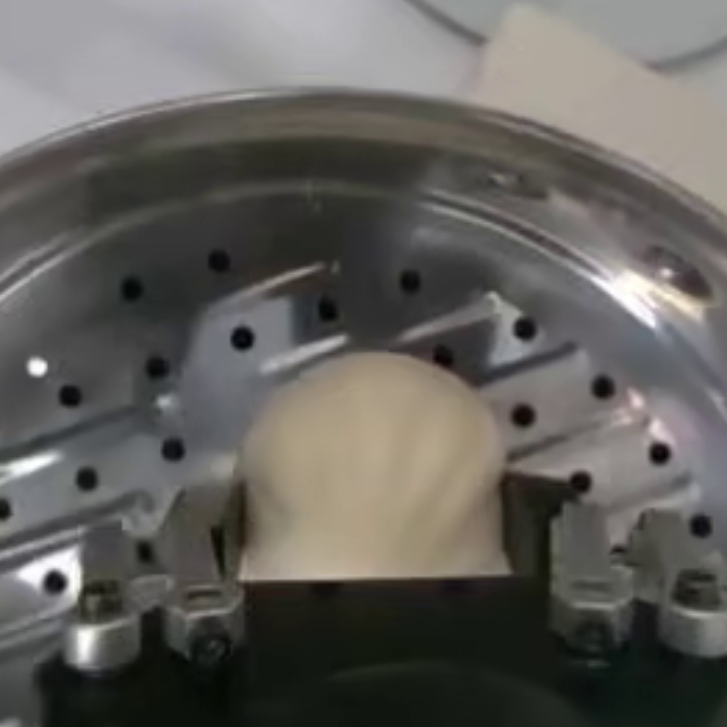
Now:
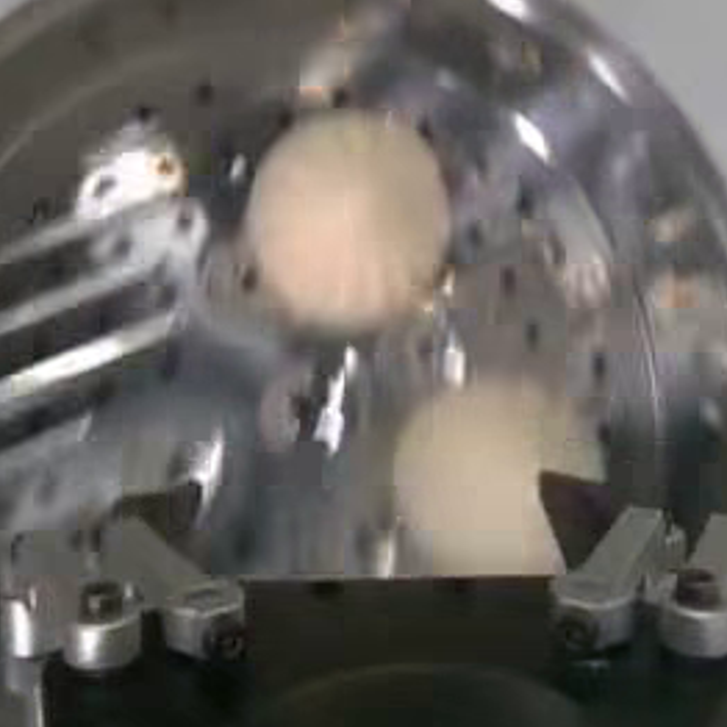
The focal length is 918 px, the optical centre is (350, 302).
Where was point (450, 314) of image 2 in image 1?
hidden
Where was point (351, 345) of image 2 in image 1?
hidden
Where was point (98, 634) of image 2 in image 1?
on the gripper
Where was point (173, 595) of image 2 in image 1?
on the gripper
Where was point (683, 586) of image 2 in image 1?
on the gripper
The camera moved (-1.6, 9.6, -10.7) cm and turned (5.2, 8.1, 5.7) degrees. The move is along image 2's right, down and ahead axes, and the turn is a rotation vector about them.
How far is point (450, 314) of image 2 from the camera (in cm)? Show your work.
Same point in image 1: hidden, so can't triangulate
Depth ≈ 35.0 cm
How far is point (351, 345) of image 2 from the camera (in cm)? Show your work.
Same point in image 1: hidden, so can't triangulate
Depth ≈ 33.9 cm
